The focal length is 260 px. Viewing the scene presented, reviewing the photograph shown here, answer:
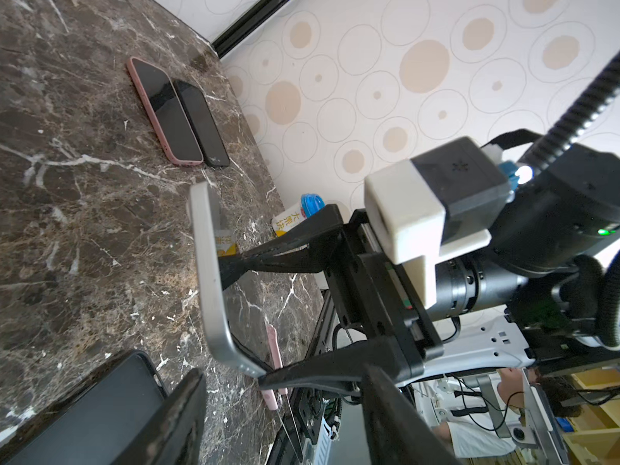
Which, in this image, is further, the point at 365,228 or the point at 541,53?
the point at 541,53

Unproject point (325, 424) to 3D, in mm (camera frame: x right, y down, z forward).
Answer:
(25, 327, 479)

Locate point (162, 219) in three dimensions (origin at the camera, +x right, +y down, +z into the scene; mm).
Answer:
(-183, -15, 305)

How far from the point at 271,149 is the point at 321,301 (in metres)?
0.427

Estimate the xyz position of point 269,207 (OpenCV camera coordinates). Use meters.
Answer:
(-0.099, -0.055, 0.613)

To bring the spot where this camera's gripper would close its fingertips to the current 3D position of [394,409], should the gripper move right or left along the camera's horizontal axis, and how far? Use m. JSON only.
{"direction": "right", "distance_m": 0.033}

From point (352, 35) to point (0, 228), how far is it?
2.408ft

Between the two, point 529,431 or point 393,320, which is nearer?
point 393,320

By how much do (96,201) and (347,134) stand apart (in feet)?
1.959

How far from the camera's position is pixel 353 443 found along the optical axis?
57.9 cm

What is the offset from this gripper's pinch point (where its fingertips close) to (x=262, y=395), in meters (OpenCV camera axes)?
(-0.057, 0.160, 0.264)

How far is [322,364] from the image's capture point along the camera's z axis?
0.145 meters

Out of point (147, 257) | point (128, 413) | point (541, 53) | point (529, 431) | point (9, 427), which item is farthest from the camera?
point (529, 431)

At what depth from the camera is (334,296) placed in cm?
21.7

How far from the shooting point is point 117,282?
22.8 cm

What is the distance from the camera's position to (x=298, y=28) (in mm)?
672

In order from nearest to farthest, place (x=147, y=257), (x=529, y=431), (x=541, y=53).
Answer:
(x=147, y=257) < (x=541, y=53) < (x=529, y=431)

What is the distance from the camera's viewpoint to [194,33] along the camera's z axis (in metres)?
0.572

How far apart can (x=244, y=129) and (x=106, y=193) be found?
0.439 m

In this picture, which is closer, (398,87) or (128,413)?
(128,413)

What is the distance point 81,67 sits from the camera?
27.1 cm

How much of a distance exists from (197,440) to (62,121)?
30.4 cm

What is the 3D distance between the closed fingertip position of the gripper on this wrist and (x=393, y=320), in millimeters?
84

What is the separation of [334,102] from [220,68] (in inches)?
11.93

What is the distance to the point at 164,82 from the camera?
1.263ft

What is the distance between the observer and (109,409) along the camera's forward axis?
0.190m

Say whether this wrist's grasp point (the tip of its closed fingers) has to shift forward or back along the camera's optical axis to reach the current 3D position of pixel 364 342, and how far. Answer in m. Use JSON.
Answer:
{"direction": "forward", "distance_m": 0.056}
